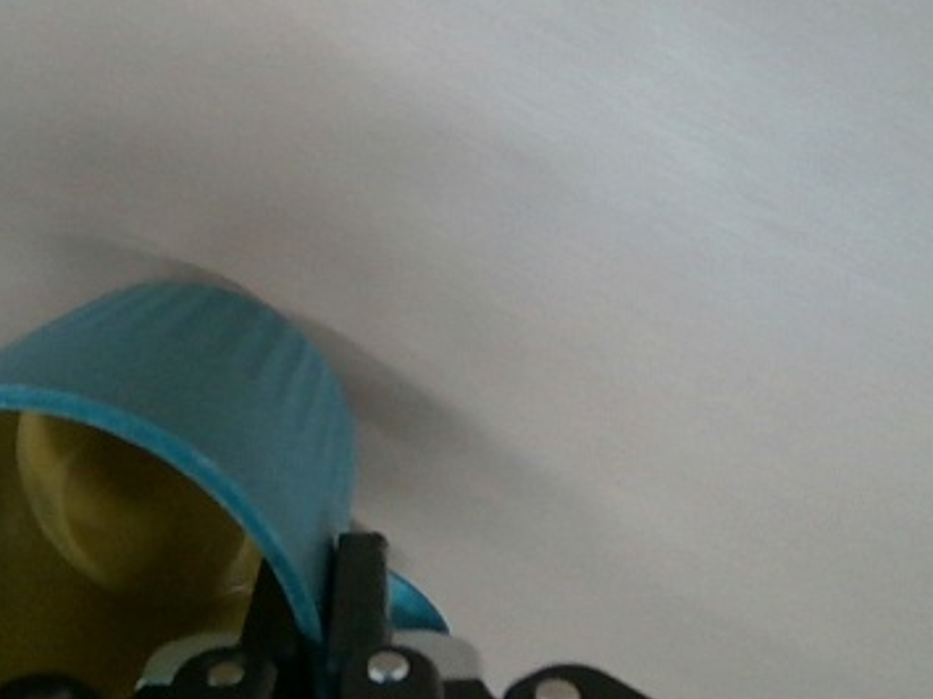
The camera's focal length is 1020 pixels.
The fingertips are 7.1 cm off the table.
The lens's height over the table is 22.8 cm.
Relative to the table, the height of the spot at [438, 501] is 0.0 cm.
